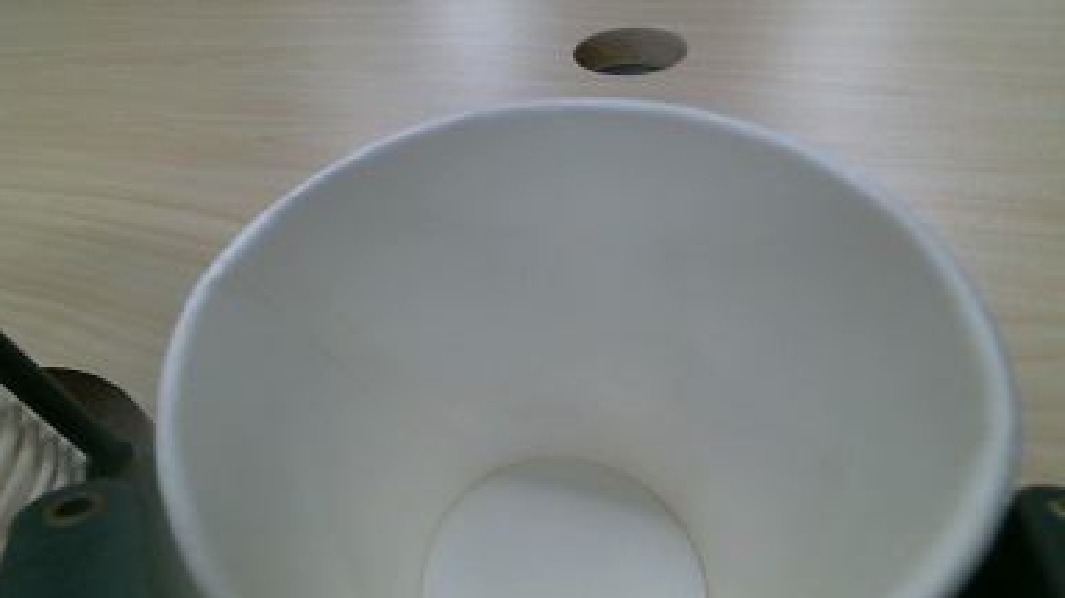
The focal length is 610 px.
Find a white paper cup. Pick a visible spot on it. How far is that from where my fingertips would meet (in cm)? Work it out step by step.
Where the fingertips would meet: pixel (522, 368), depth: about 11.2 cm
White paper cup: pixel (582, 418), depth: about 11.4 cm
Forward = object depth - fingertip depth = 11.4 - 11.2 = 0.2 cm
Right of the fingertips: about 1.2 cm
Down from the fingertips: about 1.0 cm
Straight-line distance = sqrt(forward^2 + right^2 + down^2) = sqrt(0.2^2 + 1.2^2 + 1.0^2) = 1.6 cm
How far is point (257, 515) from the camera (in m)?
0.067
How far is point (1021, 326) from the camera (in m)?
0.145
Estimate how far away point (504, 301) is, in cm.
9.6
